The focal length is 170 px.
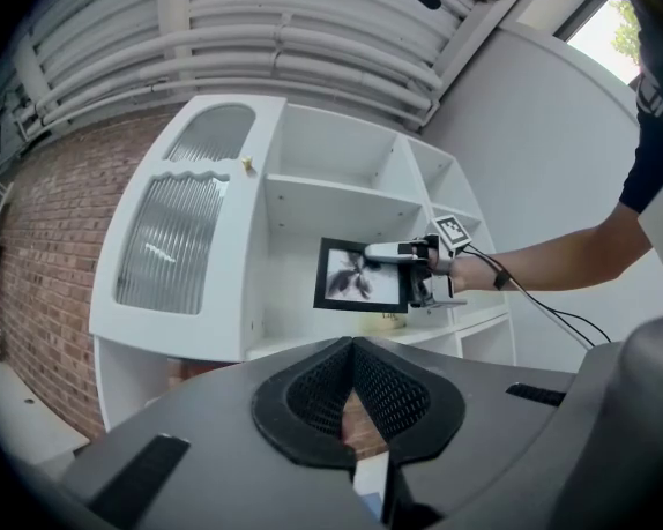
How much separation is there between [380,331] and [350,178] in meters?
0.602

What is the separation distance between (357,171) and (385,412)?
768 millimetres

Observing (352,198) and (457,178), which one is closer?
(352,198)

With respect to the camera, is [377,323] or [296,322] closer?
[377,323]

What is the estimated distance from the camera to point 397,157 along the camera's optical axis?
0.510 metres

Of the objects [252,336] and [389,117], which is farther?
[389,117]

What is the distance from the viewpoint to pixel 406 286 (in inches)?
10.81

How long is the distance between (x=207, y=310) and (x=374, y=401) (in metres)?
0.237

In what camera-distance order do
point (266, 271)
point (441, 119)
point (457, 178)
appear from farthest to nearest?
point (441, 119) → point (457, 178) → point (266, 271)

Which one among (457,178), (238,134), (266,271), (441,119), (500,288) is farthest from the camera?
(441,119)

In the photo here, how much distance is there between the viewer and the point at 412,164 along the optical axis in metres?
0.455

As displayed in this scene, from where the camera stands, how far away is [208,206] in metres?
0.262

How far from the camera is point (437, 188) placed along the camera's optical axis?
2.190 ft

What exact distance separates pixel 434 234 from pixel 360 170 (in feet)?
1.804

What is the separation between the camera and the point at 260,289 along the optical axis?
14.92 inches

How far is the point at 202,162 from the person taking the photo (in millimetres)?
274

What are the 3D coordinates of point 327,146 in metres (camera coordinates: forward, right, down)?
(0.554, -0.021, -0.431)

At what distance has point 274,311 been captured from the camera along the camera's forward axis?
0.474 metres

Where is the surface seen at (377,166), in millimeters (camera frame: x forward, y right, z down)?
(644, 185, -409)

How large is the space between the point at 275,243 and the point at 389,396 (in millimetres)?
514

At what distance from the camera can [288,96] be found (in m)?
0.823

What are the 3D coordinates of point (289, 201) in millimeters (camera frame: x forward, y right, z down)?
(388, -100, -147)

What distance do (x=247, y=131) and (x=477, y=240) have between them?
2.535ft
